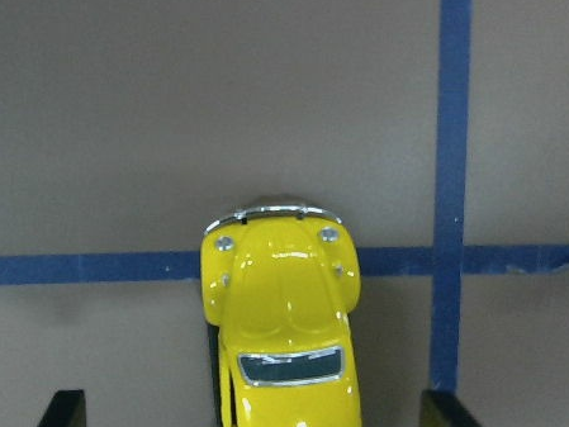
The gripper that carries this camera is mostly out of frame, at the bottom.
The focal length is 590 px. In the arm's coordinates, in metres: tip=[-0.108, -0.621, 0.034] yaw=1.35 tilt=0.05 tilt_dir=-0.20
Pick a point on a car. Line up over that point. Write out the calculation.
Car: at (290, 385)
Spot straight below the gripper: (248, 407)
Error right in the image ≈ 0.011 m
Error up in the image ≈ 0.007 m
Image right, in the arm's axes = (cos(yaw), sin(yaw)) = (cos(1.35), sin(1.35)) = (0.219, 0.976)
Image up, in the arm's axes = (-sin(yaw), cos(yaw)) = (-0.976, 0.219)
Move = error right × image right + error up × image up = 0.011 × (0.219, 0.976) + 0.007 × (-0.976, 0.219) = (-0.004, 0.012) m
Target = tip + move = (-0.108, -0.621) + (-0.004, 0.012) = (-0.112, -0.609) m
Length of the move = √((-0.004)² + 0.012²) = 0.013 m
Already lined up (within 0.02 m)? 0.013 < 0.02, so yes
